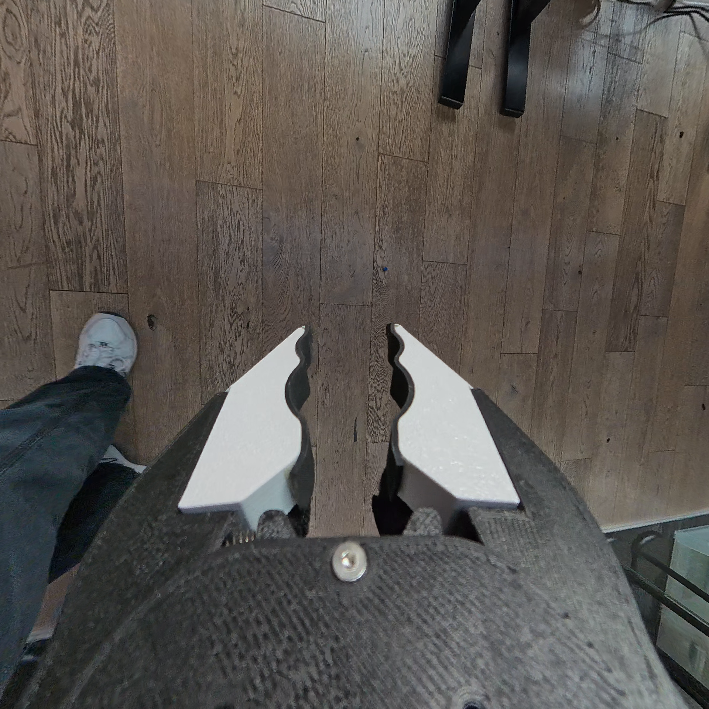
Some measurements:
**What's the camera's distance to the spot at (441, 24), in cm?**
88.9 cm

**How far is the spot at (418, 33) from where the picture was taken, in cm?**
87.6 cm

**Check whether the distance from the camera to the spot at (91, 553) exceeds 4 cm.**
yep

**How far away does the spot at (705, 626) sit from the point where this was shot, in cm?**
102.0 cm

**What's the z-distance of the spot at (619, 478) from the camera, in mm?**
1311 mm

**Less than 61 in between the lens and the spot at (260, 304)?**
yep

